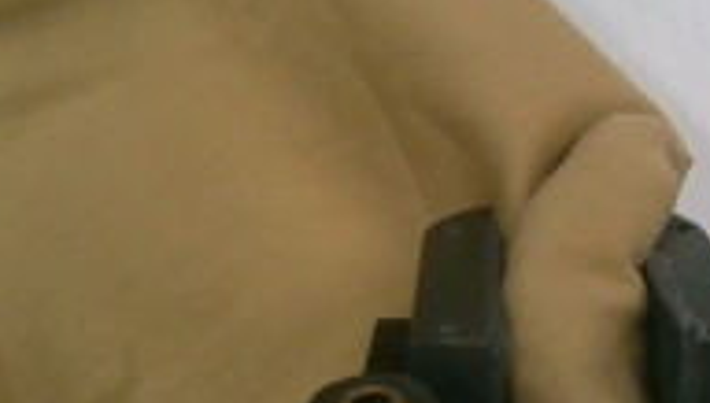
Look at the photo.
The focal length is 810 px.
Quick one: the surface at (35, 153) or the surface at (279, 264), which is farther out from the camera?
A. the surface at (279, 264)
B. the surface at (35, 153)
B
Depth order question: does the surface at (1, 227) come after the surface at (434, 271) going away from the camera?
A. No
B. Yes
B
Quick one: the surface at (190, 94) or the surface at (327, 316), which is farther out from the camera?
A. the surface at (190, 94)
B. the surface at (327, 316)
A
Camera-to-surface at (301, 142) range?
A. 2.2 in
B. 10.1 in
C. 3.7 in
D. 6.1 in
D
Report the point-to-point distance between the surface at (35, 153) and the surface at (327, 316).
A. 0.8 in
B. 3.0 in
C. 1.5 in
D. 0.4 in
B
